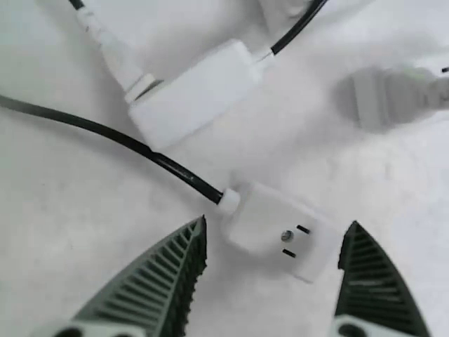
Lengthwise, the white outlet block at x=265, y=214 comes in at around 0.047 m.
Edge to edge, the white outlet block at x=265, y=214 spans 0.028 m.
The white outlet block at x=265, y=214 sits 0.138 m from the camera.
